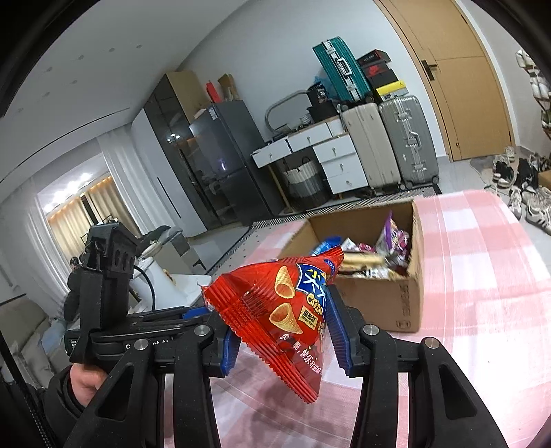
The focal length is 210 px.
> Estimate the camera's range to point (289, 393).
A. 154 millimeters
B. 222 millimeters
B
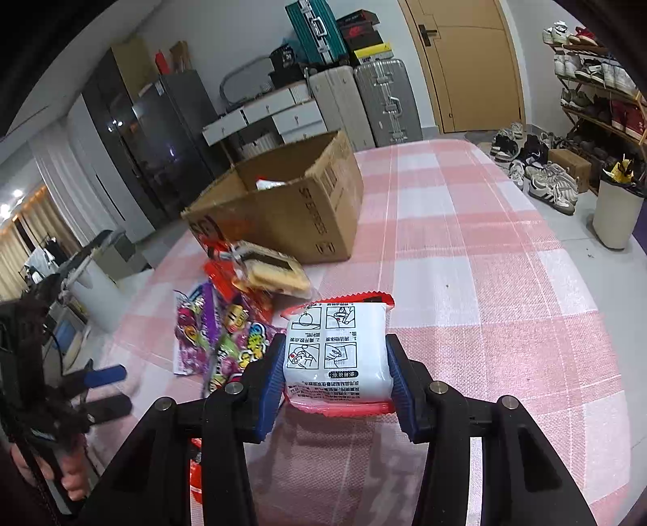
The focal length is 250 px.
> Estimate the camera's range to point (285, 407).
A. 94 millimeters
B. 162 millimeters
B
